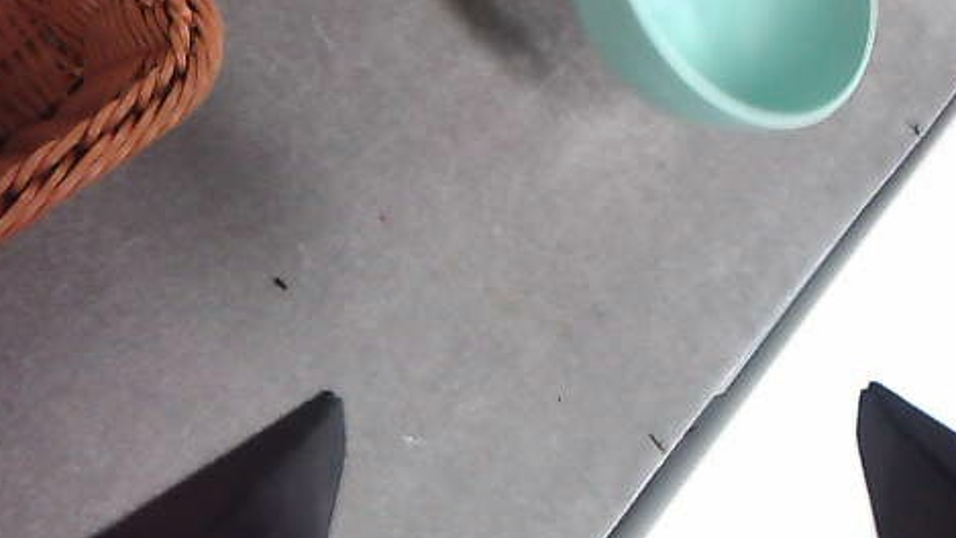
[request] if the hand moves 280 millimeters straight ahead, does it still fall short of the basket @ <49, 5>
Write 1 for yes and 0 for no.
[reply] 0
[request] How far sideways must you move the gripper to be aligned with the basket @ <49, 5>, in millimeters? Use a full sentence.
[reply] To line the gripper up with the basket @ <49, 5>, it needs to move 179 millimeters to the left.
